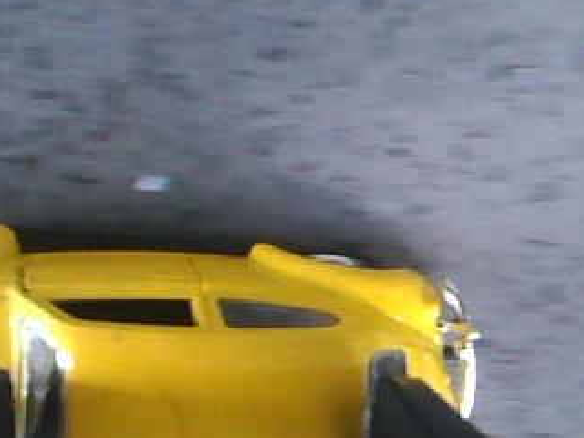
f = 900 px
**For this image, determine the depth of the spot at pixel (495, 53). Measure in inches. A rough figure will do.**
I'd say 6 in.

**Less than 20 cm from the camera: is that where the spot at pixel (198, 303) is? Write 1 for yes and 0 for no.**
1

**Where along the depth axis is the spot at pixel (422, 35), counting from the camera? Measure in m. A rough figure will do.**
Roughly 0.15 m.

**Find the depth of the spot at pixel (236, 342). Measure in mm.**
Around 115 mm.

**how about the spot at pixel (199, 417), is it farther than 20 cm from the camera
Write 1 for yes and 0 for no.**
0

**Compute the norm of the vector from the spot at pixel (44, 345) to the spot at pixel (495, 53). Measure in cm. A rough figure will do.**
Roughly 9 cm in a straight line.

